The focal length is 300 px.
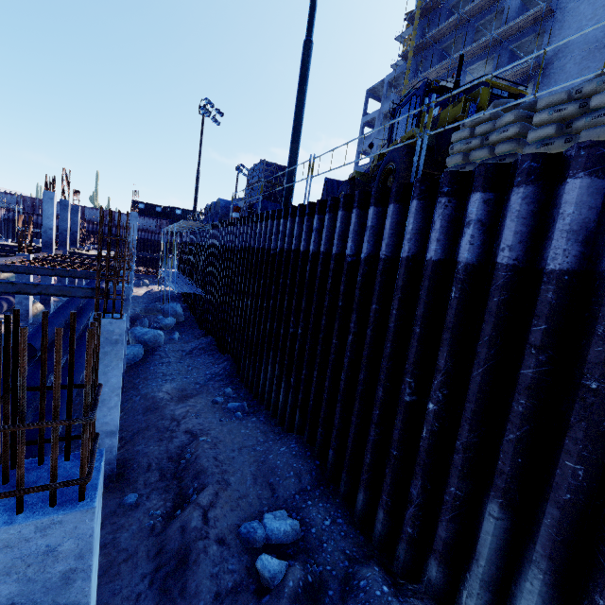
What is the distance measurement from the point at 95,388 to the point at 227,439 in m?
5.95

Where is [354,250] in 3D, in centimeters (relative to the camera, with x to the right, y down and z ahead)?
(103, -105, 604)

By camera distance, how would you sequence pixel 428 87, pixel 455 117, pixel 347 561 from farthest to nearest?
pixel 428 87
pixel 455 117
pixel 347 561

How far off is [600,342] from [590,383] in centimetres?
39

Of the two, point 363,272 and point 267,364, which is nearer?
point 363,272

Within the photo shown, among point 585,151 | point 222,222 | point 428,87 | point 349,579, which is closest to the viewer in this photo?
point 585,151

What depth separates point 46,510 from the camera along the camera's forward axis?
1796 millimetres

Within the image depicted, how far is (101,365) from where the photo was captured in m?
6.14

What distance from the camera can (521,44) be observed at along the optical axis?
2695cm

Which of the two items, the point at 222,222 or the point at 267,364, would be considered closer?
the point at 267,364

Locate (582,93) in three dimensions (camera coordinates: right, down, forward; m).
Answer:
(3.47, -2.59, 3.75)

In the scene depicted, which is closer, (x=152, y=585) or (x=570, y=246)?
(x=570, y=246)

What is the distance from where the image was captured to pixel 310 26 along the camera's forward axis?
32.8 feet

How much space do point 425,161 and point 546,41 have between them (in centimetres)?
2944

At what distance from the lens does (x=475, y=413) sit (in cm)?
371

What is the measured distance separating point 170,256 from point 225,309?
33482mm

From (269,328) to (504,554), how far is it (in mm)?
7127

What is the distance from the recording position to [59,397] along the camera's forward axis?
1742mm

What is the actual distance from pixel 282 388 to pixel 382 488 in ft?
12.8

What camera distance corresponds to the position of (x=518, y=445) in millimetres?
3285

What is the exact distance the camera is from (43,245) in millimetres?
20766

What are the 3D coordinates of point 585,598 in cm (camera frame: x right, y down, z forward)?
(261, 273, 279)

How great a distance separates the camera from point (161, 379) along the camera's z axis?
38.3 feet
